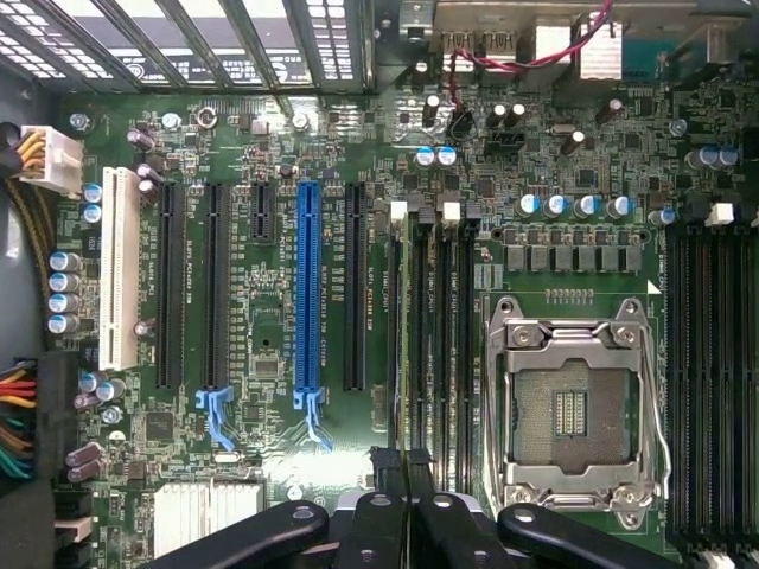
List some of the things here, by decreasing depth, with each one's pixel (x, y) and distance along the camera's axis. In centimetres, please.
- black memory slot: [356, 223], 20.8 cm
- silver cylindrical capacitor: [528, 204], 20.4 cm
- silver cylindrical capacitor: [585, 206], 20.4 cm
- silver cylindrical capacitor: [555, 205], 20.3 cm
- silver cylindrical capacitor: [425, 158], 20.3 cm
- silver cylindrical capacitor: [619, 208], 20.3 cm
- silver cylindrical capacitor: [89, 452], 20.3 cm
- silver cylindrical capacitor: [706, 157], 20.3 cm
- black expansion slot: [170, 288], 20.3 cm
- black expansion slot: [262, 195], 20.3 cm
- black memory slot: [217, 219], 20.3 cm
- silver cylindrical capacitor: [140, 140], 20.2 cm
- silver cylindrical capacitor: [113, 389], 20.1 cm
- silver cylindrical capacitor: [59, 261], 20.1 cm
- silver cylindrical capacitor: [87, 472], 20.1 cm
- silver cylindrical capacitor: [59, 282], 20.1 cm
- silver cylindrical capacitor: [58, 302], 20.0 cm
- blue expansion slot: [308, 394], 19.9 cm
- white expansion slot: [120, 242], 19.6 cm

